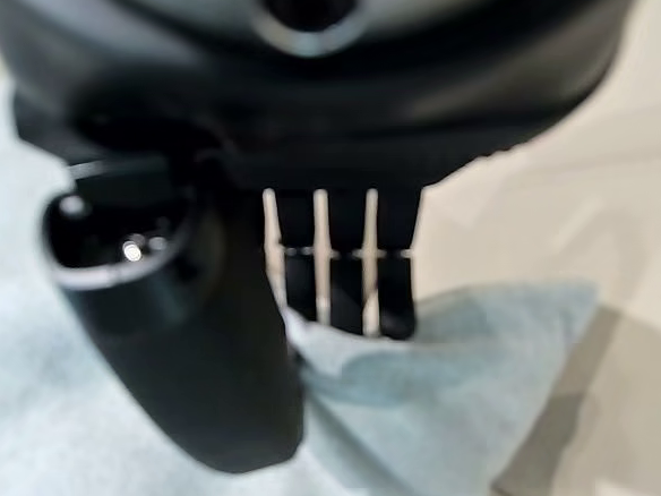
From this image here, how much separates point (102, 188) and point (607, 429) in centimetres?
21.6

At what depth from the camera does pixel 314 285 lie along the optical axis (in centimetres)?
13.1

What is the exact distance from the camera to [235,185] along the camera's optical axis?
0.073 m

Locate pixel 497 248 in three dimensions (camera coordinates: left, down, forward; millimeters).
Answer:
(-118, 1, 238)

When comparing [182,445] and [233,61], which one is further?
[182,445]

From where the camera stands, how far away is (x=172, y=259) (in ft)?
0.221

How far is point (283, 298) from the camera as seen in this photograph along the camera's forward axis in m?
0.131

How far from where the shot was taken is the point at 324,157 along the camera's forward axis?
0.062m

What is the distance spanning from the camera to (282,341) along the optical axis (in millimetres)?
97

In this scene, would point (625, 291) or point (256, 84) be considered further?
point (625, 291)

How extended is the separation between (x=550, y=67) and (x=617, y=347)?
0.576 ft

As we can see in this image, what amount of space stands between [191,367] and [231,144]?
52 millimetres

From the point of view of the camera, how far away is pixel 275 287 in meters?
0.105

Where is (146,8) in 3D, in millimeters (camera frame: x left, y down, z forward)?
(23, -30, 45)

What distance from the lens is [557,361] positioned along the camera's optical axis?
0.160 m

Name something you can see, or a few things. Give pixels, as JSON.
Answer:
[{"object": "grey cloth", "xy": [432, 365]}]

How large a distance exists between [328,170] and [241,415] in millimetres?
72
